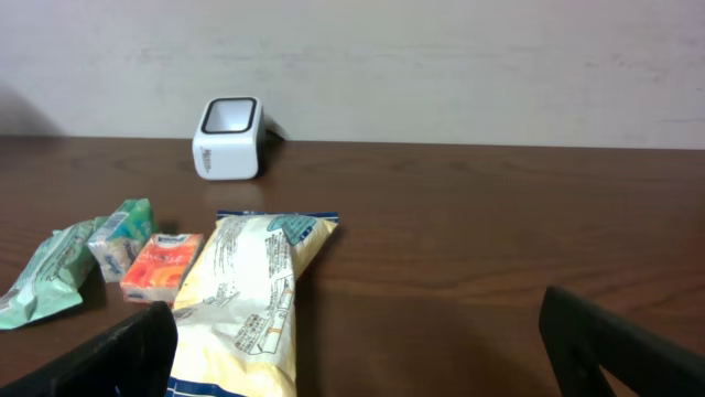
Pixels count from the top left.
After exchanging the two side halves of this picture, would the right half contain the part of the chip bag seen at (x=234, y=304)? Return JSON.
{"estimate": "yes"}
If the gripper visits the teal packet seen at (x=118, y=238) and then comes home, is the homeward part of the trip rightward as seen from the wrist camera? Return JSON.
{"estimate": "yes"}
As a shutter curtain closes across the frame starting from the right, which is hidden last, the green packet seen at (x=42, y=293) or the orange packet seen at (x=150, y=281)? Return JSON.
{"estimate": "the green packet"}
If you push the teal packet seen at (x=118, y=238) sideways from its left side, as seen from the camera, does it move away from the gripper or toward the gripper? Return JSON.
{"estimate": "toward the gripper"}
